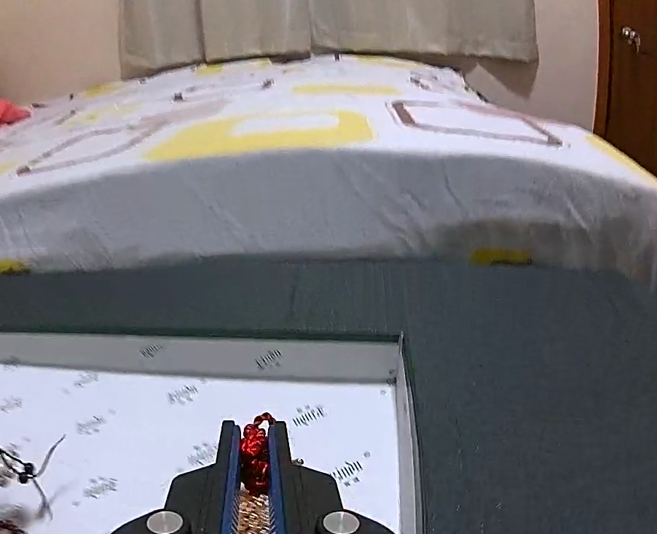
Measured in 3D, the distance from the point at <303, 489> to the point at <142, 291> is 35 centimetres.
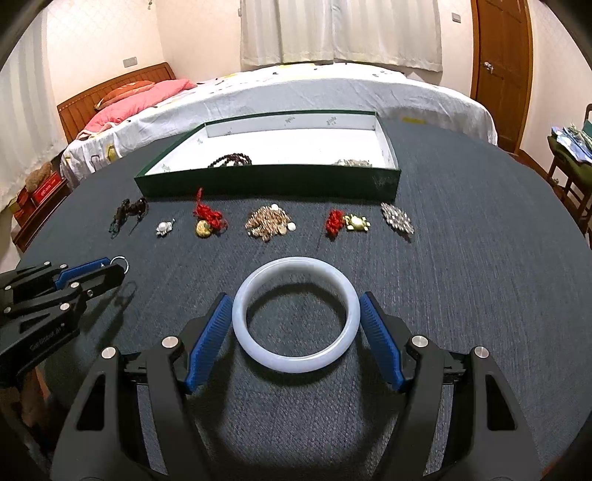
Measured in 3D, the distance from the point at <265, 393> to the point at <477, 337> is 14 centimetres.
